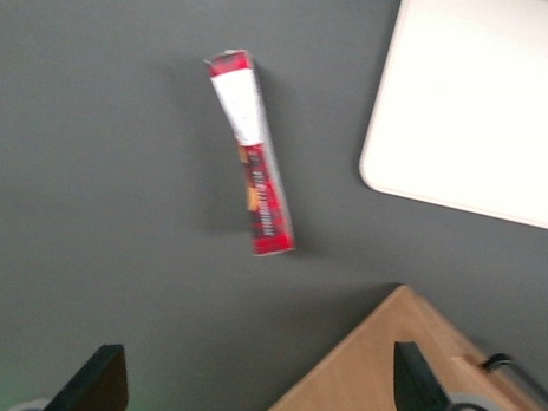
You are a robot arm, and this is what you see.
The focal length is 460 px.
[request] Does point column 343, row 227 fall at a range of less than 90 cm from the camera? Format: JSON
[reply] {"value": true}
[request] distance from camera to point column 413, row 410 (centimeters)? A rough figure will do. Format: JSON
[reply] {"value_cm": 12}
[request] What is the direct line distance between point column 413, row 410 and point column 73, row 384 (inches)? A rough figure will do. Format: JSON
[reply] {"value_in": 4}
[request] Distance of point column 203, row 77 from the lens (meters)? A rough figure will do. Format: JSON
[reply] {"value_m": 0.55}
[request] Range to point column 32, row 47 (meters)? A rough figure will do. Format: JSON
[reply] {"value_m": 0.54}
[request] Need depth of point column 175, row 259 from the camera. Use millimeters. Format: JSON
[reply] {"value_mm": 604}
